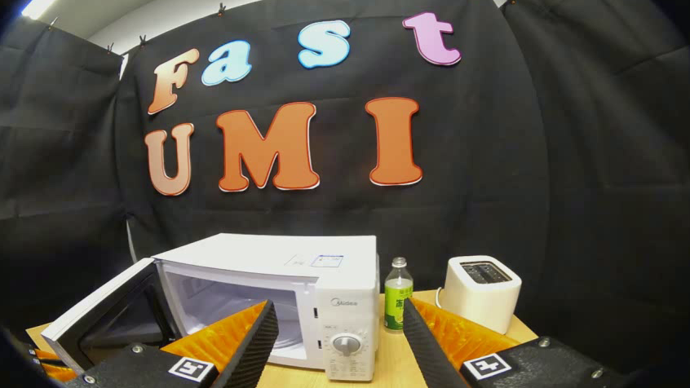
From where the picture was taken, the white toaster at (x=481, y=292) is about 411 mm away.
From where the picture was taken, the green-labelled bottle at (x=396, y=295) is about 515 mm away.
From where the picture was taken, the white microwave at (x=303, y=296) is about 368 mm away.
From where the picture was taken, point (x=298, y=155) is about 828 mm away.
